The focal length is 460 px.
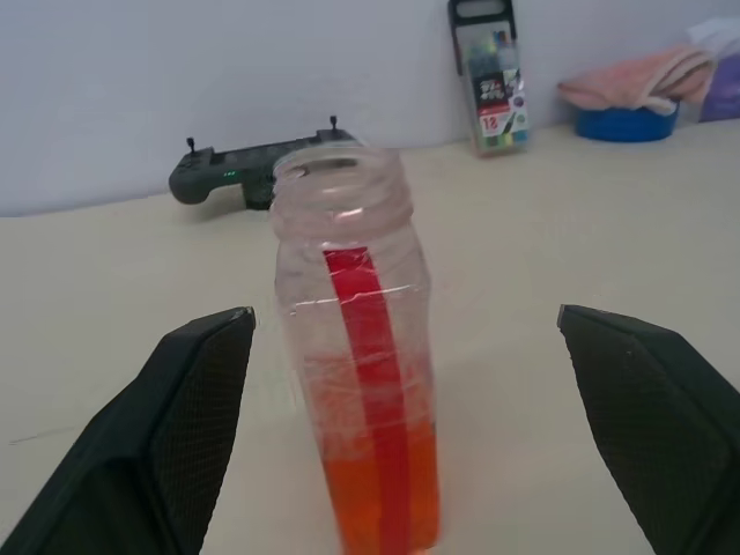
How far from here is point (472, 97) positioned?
0.580m

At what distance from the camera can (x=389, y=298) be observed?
118 mm

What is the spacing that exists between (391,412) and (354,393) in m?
0.013

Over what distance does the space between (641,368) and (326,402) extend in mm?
81

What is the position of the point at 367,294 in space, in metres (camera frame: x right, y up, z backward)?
(-0.001, -0.004, -0.118)

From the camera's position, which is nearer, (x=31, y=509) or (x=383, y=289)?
(x=31, y=509)

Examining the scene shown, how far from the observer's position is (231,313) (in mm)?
98

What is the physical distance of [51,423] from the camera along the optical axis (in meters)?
0.268

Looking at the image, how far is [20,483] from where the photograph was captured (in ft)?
0.766

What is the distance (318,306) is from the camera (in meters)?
0.119

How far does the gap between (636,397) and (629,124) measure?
617 millimetres

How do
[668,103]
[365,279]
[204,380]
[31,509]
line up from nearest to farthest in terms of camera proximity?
[31,509] → [204,380] → [365,279] → [668,103]

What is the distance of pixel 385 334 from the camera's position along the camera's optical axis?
12.1 centimetres

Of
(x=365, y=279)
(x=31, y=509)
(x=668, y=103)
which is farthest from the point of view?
(x=668, y=103)

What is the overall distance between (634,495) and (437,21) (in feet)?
2.065

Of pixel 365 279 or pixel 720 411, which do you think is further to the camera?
pixel 365 279

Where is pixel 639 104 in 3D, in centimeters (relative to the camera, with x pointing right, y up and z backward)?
(32.8, 21.5, -55.3)

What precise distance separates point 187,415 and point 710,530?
0.074 meters

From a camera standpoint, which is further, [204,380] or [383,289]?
[383,289]

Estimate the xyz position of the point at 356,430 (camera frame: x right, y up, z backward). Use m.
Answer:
(-0.004, -0.043, -0.131)

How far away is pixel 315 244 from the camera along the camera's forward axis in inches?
4.67

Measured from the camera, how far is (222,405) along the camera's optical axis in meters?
0.082

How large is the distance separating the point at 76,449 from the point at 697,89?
0.744 metres
